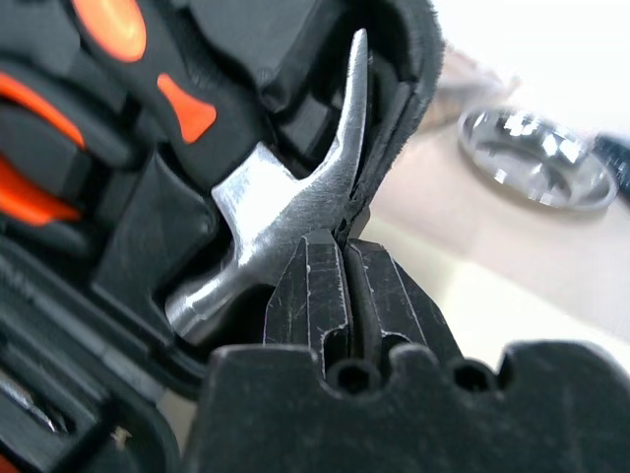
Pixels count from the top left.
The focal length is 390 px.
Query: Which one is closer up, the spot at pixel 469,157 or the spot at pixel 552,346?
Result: the spot at pixel 552,346
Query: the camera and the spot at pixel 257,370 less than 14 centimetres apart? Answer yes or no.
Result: yes
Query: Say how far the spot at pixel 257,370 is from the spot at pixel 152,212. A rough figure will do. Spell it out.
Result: nine centimetres
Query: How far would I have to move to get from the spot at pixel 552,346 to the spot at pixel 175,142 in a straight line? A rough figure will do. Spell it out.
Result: eleven centimetres
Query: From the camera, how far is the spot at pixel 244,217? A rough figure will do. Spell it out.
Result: twelve centimetres
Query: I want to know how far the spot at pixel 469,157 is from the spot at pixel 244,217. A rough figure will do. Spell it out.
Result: twenty-five centimetres
